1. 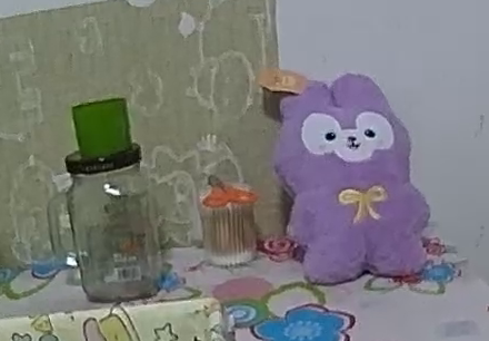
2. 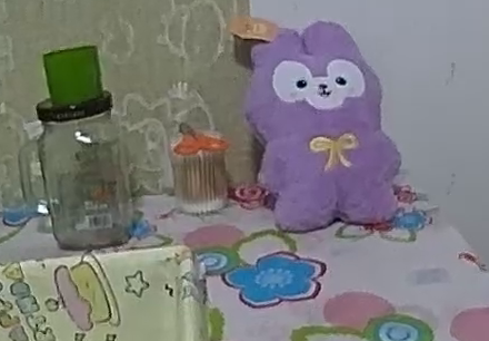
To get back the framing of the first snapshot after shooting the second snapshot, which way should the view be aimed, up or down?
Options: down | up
up
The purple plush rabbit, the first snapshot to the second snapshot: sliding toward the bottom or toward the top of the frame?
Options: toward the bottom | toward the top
toward the top
